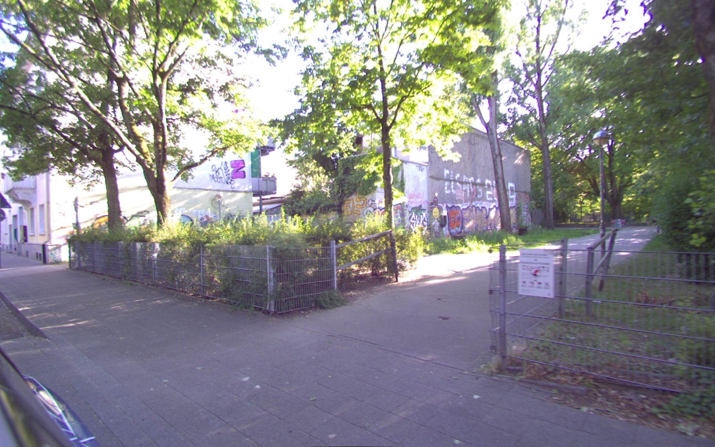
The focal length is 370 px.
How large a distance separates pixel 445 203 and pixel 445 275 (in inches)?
564

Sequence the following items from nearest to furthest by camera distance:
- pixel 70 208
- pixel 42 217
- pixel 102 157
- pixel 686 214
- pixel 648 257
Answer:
1. pixel 686 214
2. pixel 648 257
3. pixel 102 157
4. pixel 70 208
5. pixel 42 217

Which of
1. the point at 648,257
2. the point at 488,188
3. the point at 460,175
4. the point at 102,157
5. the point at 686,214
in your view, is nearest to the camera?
the point at 686,214

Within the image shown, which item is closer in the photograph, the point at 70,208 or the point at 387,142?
the point at 387,142

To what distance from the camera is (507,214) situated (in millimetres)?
25407

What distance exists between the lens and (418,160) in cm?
2297

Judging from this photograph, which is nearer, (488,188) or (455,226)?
(455,226)

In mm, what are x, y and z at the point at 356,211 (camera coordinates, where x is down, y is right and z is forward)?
(-553, 208, 18891)

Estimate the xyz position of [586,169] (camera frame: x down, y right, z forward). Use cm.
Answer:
(-570, 2609, 4128)

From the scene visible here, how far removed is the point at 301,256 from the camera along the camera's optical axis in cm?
650

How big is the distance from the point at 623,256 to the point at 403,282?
28.6 ft

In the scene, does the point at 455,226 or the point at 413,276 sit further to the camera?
the point at 455,226

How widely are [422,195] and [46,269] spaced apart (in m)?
18.8

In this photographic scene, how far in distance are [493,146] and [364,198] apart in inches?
455

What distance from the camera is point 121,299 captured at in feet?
27.1

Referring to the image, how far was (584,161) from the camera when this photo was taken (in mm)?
45967

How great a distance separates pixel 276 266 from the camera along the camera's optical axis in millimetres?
5977

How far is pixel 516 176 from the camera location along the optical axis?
33.7 meters

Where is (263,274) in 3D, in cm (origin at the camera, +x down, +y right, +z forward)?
(85, -147, 618)

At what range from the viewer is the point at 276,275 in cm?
623

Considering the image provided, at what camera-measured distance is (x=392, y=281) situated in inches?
359

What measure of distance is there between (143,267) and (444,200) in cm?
1832

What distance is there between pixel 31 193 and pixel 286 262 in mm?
22450
